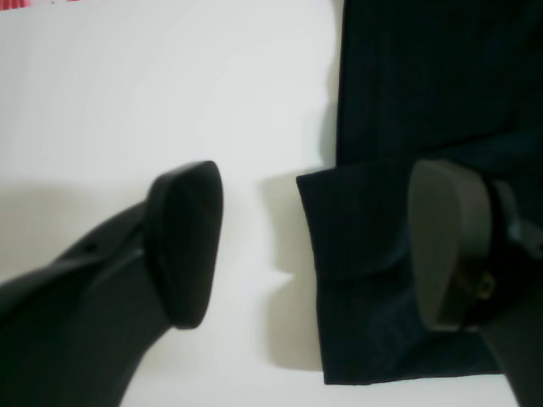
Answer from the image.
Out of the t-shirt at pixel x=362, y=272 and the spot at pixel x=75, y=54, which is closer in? The t-shirt at pixel x=362, y=272.
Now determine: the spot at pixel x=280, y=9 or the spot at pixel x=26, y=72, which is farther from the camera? The spot at pixel x=26, y=72.
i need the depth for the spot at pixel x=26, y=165 22.4 cm.
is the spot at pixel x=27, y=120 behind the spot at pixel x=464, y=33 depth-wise Yes.
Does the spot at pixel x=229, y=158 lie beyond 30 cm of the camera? No.
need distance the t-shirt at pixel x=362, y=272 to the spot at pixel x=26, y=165 18.3 cm.
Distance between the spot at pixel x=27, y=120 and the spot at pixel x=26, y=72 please 2.5 cm.
